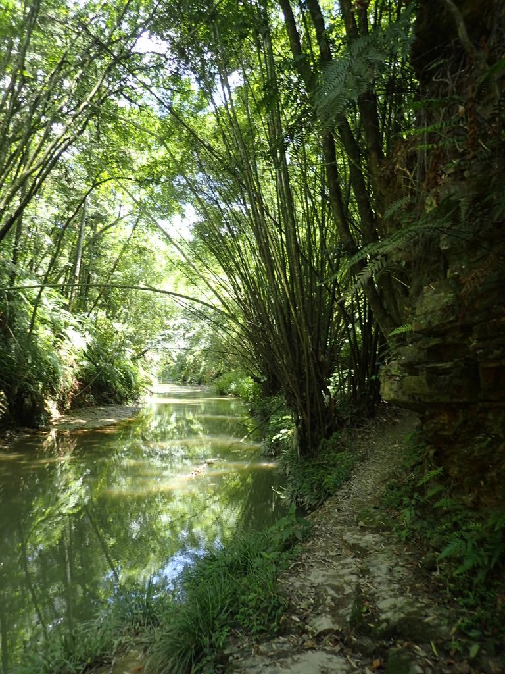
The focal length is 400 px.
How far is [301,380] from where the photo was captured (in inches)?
146

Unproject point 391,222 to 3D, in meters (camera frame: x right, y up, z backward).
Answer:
(0.75, 0.61, -2.16)

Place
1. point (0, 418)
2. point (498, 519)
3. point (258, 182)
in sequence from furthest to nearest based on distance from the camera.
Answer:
point (0, 418) → point (258, 182) → point (498, 519)

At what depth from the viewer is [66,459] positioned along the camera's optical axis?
4.64 meters

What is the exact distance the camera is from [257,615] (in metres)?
1.58

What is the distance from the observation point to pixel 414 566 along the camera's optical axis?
168 centimetres

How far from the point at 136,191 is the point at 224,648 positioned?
281 inches

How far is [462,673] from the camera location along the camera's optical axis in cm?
117

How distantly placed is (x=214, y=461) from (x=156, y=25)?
4.44m

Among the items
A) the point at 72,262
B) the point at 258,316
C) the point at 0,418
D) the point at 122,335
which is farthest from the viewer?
the point at 122,335

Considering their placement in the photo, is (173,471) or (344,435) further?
(173,471)

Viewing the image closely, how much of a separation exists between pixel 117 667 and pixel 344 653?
0.85 m

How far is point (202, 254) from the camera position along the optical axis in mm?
6402

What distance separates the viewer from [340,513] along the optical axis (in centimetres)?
245

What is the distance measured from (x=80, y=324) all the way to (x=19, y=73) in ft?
15.9

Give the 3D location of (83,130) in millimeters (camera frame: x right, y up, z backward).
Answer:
(-2173, 2656, -5184)

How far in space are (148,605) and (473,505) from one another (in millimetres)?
1482

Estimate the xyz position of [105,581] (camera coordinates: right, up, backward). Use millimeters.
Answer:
(-815, -1354, -2230)

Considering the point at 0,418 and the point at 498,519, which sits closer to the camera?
the point at 498,519

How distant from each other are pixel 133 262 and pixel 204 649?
1071 centimetres

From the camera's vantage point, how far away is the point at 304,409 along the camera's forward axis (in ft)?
12.3

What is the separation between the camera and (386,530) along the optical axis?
2.06m

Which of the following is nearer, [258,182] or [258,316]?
[258,182]
